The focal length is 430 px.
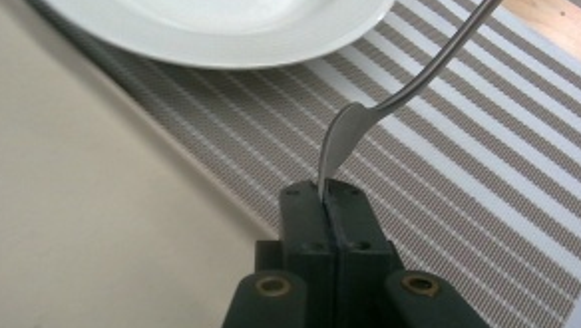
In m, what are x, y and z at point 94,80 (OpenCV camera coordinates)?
(-0.094, -0.040, 0.206)

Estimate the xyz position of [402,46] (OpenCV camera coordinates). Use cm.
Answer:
(6.8, -7.1, 26.8)

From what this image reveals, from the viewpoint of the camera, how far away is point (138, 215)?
0.596 ft

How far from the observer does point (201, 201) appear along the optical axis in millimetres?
189

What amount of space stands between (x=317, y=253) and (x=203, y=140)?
14.0 cm

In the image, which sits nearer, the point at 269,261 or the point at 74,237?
the point at 269,261

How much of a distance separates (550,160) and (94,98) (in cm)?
24.4

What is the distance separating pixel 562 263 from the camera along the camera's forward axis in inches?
8.39

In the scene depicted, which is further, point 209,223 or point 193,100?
point 193,100

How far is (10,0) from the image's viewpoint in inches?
8.80

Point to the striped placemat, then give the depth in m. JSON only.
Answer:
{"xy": [476, 142], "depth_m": 0.242}

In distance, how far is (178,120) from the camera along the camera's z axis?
0.694 ft

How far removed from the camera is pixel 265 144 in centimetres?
21.4

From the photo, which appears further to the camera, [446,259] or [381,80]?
[381,80]

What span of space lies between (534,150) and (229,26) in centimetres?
18.4

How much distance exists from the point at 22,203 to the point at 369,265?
0.519 ft

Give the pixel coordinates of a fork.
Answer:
(416, 82)

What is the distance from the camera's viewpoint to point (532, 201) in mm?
229

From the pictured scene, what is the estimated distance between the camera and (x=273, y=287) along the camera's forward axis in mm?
73
